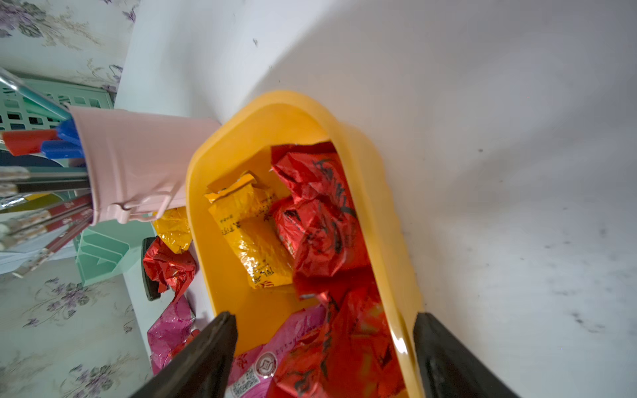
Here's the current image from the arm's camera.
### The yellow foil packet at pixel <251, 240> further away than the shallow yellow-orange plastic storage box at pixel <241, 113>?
Yes

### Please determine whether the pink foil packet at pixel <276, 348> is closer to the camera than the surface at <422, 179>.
No

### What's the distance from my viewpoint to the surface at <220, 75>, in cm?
The surface at <220, 75> sits about 23.5 cm away.

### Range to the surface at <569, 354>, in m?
I'd say 0.110 m.

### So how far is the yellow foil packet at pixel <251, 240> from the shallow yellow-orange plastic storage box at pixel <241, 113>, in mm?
roughly 86 mm

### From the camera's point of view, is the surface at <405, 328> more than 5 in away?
No

